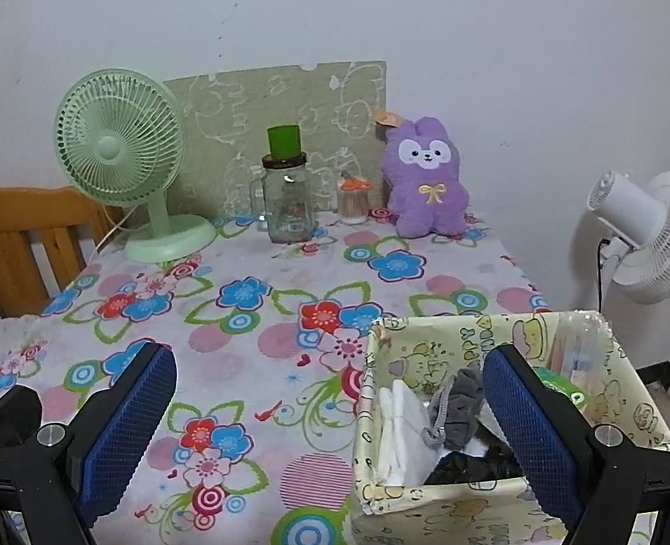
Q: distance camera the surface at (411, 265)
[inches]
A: 23.3 inches.
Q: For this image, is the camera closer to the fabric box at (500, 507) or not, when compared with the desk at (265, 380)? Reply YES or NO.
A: YES.
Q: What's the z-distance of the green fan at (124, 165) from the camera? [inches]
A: 20.7 inches.
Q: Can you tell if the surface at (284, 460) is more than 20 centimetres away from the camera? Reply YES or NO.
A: YES.
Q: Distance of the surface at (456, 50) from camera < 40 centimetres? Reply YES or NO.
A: NO.
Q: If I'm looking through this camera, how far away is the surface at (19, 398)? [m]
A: 0.107 metres.
